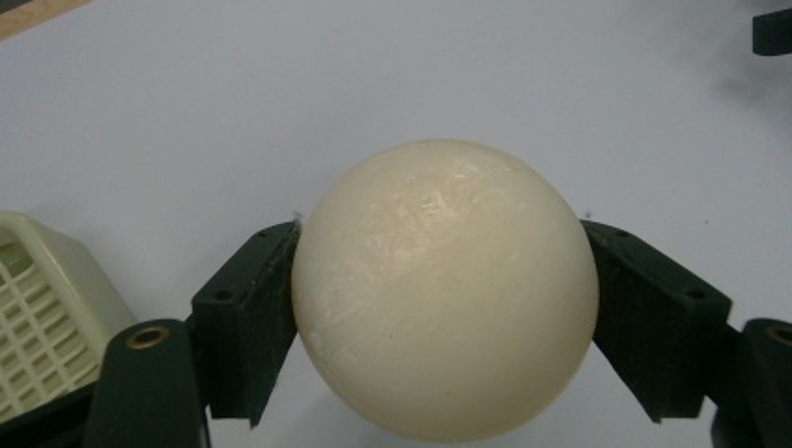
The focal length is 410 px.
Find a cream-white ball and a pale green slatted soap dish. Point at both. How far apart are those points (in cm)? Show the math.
Cream-white ball: pixel (443, 277), depth ~ 7.2 cm
Pale green slatted soap dish: pixel (64, 312), depth ~ 17.0 cm
Difference across the image ~ 15.2 cm
Depth difference = 17.0 - 7.2 = 9.8 cm
Straight-line distance = sqrt(difference across the image**2 + depth difference**2) = sqrt(15.2**2 + 9.8**2) = 18.1 cm
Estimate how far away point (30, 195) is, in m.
0.218
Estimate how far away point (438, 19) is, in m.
0.280
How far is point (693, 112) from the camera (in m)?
0.242
